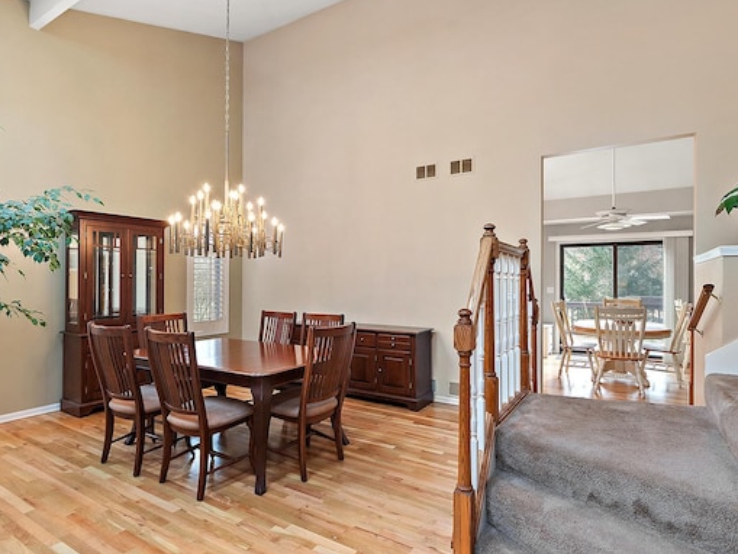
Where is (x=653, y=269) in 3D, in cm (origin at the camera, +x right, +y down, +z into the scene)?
(533, -15, 895)

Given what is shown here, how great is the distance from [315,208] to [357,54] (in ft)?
6.14

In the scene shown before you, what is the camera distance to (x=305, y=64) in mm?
6020

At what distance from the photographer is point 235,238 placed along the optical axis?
3550 mm

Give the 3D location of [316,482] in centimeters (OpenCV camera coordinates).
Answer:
(-34, 134, 314)

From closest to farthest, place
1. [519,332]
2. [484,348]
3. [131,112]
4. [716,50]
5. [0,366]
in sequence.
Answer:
[484,348], [519,332], [716,50], [0,366], [131,112]

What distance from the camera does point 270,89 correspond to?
6.36 meters

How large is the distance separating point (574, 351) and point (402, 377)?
5.29 meters

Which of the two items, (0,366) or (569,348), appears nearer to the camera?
(0,366)

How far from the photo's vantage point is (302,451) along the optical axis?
3.16 meters

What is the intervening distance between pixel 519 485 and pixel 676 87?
3.50 metres

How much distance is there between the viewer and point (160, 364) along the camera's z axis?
2.98 metres

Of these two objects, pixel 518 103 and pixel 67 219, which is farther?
pixel 518 103

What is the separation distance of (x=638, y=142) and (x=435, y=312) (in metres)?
2.42

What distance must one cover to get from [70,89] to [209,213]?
9.12 ft

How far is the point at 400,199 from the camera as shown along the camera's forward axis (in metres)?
5.27

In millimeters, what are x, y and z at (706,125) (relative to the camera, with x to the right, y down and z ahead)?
(2644, -1188, 3722)

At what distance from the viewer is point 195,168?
5.97 meters

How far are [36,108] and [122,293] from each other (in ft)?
6.48

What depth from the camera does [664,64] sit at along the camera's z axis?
388 centimetres

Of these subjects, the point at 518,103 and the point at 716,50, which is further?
the point at 518,103

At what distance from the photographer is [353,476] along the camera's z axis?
3.23 meters

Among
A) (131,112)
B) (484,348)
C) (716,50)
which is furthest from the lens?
(131,112)
